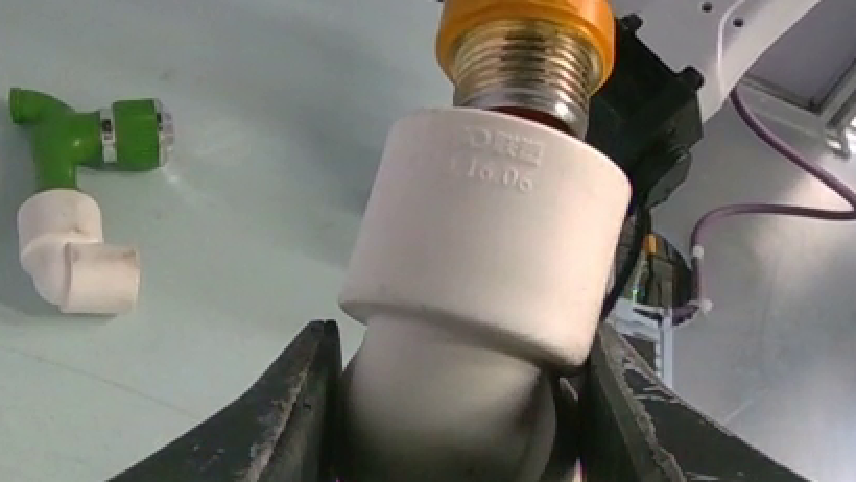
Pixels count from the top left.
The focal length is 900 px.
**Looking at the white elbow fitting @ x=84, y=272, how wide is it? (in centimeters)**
Approximately 5.0 centimetres

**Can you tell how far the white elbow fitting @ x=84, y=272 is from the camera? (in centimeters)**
Approximately 40.8 centimetres

